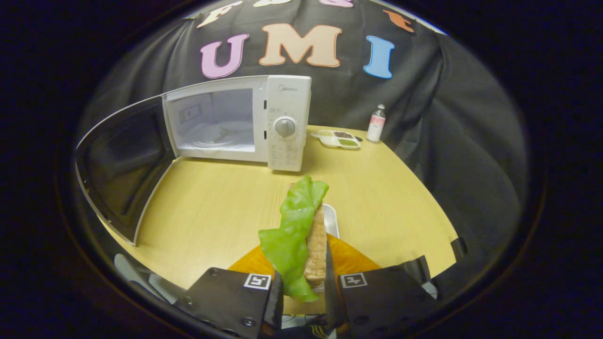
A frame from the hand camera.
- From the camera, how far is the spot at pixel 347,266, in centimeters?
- 8.1 cm
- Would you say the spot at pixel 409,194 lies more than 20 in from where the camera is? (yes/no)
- no
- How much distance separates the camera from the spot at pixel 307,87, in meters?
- 0.246 m
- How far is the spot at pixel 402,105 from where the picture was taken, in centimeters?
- 62.1 cm
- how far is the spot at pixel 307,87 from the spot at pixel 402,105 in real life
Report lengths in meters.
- 0.702 m
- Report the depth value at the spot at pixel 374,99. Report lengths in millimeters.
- 622 mm
